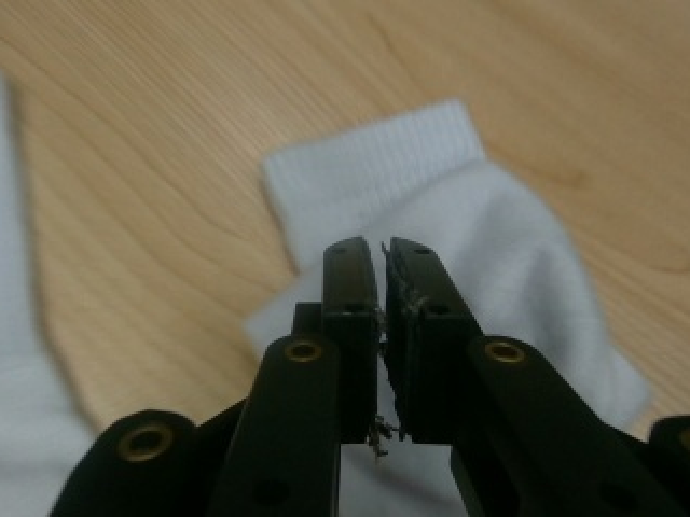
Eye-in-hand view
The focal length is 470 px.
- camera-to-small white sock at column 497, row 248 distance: 0.124 m
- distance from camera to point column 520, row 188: 0.135 m
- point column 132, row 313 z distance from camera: 0.130 m
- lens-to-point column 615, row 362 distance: 0.126 m
